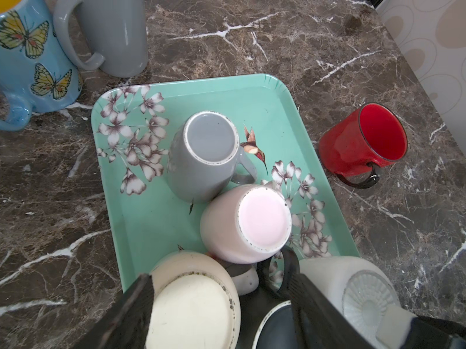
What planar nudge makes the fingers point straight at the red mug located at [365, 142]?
191 millimetres to the right and 6 millimetres up should do it.

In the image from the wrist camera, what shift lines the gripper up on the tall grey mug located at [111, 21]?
You'd go 120 millimetres to the left and 132 millimetres up.

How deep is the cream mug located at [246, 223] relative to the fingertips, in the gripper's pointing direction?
66 millimetres along the approach axis.

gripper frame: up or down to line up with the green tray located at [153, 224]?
In gripper coordinates, pointing straight at the green tray located at [153, 224] requires the gripper to move down.

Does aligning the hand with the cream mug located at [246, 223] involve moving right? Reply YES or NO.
YES

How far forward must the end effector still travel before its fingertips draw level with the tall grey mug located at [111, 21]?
198 millimetres forward.

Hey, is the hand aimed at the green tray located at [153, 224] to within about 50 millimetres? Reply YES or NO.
NO

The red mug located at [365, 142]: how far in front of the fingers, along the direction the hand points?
Approx. 188 millimetres.

